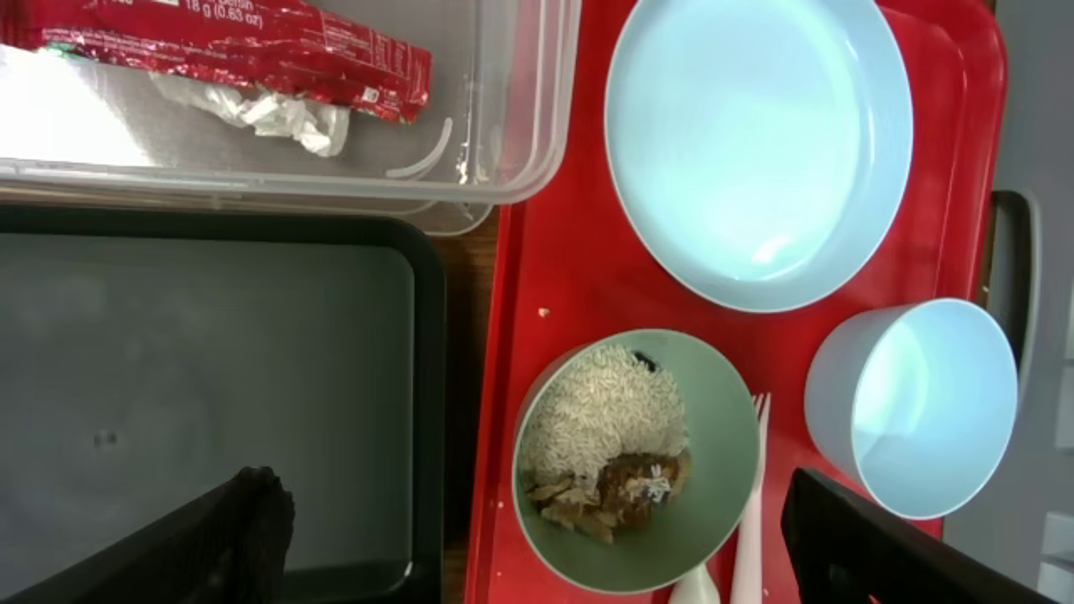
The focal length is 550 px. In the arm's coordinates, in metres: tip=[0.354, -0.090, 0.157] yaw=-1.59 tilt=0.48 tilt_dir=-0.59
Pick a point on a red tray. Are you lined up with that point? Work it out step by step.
Red tray: at (576, 269)
Going straight down, the gripper lands at: (448, 371)
Offset right in the picture ≈ 0.066 m
Offset up in the picture ≈ 0.041 m
Picture right, in the arm's axes = (cos(yaw), sin(yaw)) = (cos(-1.59), sin(-1.59)) = (-0.019, -1.000)
Picture up, in the arm's axes = (-sin(yaw), cos(yaw)) = (1.000, -0.019)
Move = offset right × picture right + offset up × picture up = 0.066 × (-0.019, -1.000) + 0.041 × (1.000, -0.019) = (0.040, -0.067) m
Goal = tip + move = (0.354, -0.090) + (0.040, -0.067) = (0.394, -0.157) m
Length of the move = √(0.040² + (-0.067)²) = 0.078 m
Lined up (within 0.02 m)? 0.078 ≥ 0.02, so no
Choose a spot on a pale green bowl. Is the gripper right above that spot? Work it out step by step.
Pale green bowl: at (655, 554)
Going straight down, the gripper lands at: (448, 371)
Offset right in the picture ≈ 0.098 m
Offset up in the picture ≈ -0.094 m
Picture right, in the arm's axes = (cos(yaw), sin(yaw)) = (cos(-1.59), sin(-1.59)) = (-0.019, -1.000)
Picture up, in the arm's axes = (-sin(yaw), cos(yaw)) = (1.000, -0.019)
Move = offset right × picture right + offset up × picture up = 0.098 × (-0.019, -1.000) + (-0.094) × (1.000, -0.019) = (-0.096, -0.096) m
Goal = tip + move = (0.354, -0.090) + (-0.096, -0.096) = (0.258, -0.186) m
Length of the move = √((-0.096)² + (-0.096)²) = 0.136 m
Lined up (within 0.02 m)? 0.136 ≥ 0.02, so no
